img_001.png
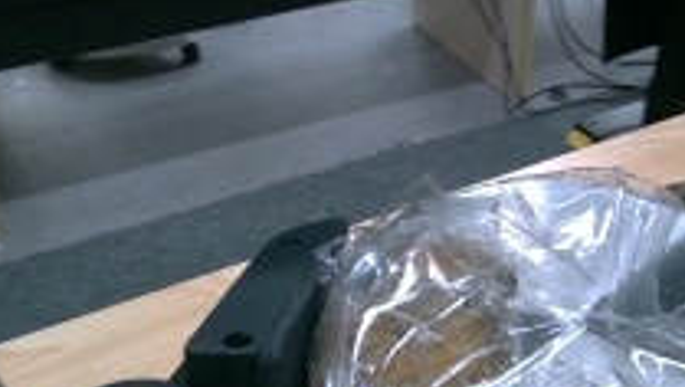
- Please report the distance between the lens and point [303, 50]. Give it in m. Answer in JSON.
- {"estimate_m": 2.22}
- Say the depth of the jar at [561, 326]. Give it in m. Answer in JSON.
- {"estimate_m": 0.07}
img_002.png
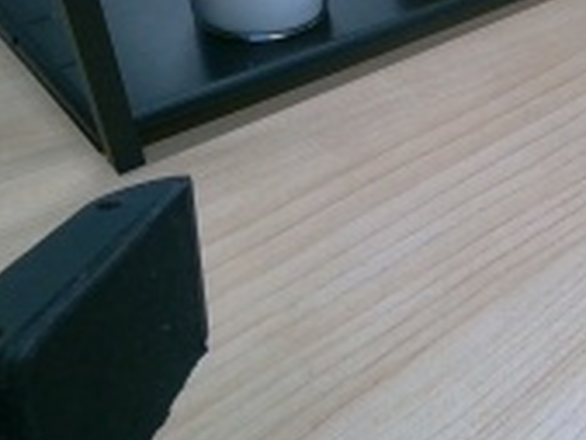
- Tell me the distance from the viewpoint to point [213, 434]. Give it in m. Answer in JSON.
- {"estimate_m": 0.19}
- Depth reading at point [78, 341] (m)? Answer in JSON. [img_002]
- {"estimate_m": 0.07}
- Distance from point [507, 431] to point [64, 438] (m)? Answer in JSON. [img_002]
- {"estimate_m": 0.13}
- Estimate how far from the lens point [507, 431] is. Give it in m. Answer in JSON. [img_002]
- {"estimate_m": 0.18}
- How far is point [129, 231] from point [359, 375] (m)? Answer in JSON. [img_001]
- {"estimate_m": 1.54}
